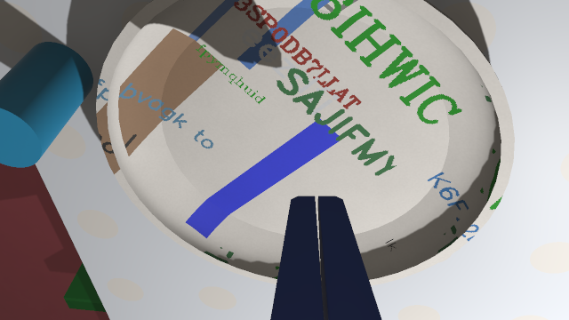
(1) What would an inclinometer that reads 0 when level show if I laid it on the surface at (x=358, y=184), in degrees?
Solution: 0
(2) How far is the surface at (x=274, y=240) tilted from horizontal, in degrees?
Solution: 22
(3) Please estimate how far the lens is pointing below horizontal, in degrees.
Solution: 48
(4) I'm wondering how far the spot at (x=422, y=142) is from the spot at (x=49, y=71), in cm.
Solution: 12
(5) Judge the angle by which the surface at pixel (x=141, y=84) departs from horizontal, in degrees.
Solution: 26
